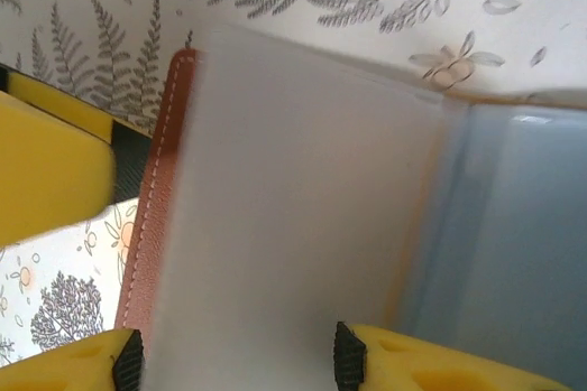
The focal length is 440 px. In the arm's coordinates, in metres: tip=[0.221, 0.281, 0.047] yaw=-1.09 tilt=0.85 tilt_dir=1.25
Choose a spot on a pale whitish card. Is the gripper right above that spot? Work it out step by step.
Pale whitish card: at (287, 248)
Going straight down, the gripper lands at: (282, 332)
Error right in the image ≈ 0.003 m
Error up in the image ≈ 0.020 m
Image right, in the arm's axes = (cos(yaw), sin(yaw)) = (cos(-1.09), sin(-1.09)) = (0.462, -0.887)
Image up, in the arm's axes = (-sin(yaw), cos(yaw)) = (0.887, 0.462)
Move = error right · image right + error up · image up = 0.003 · (0.462, -0.887) + 0.020 · (0.887, 0.462) = (0.019, 0.007) m
New position = tip + move = (0.221, 0.281) + (0.019, 0.007) = (0.240, 0.288) m
Distance to move = √(0.019² + 0.007²) = 0.02025 m
Lined up (within 0.02 m)? 0.02025 ≥ 0.02, so no
